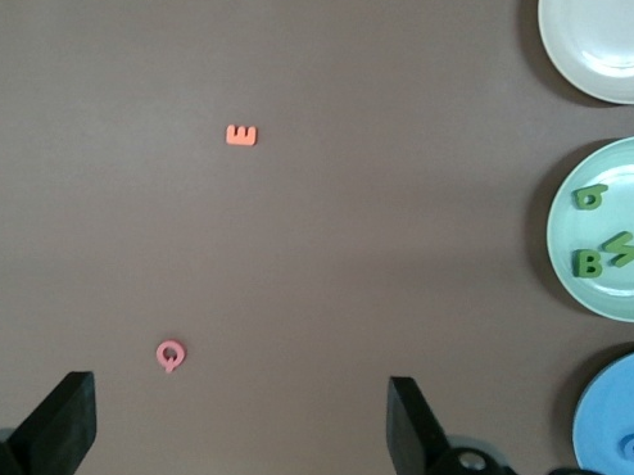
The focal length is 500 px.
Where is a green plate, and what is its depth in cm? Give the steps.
Location: (612, 231)
Edges: (613, 143), (613, 319)
Size in the image = 319 − 143 = 176 px
True size ≈ 18.8 cm
Depth = focal length × true size / size in the image = 500 × 18.8 / 176 = 53.4 cm
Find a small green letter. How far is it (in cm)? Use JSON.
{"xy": [587, 197], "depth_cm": 53.3}
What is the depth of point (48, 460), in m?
0.119
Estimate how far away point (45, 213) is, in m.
0.584
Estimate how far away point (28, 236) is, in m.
0.588
